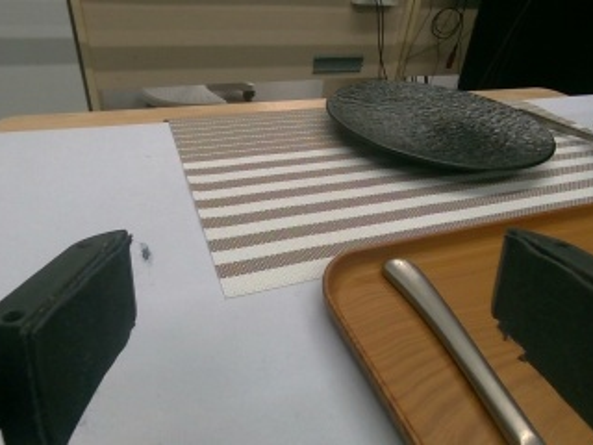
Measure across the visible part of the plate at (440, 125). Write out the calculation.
Real size: about 19.8 cm
Edges: (327, 105), (555, 148)
Apparent size = sqrt((555 - 327)^2 + (148 - 105)^2) = 232 px
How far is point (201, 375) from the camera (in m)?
0.17
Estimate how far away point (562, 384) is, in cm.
7.7
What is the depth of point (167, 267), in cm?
22.3
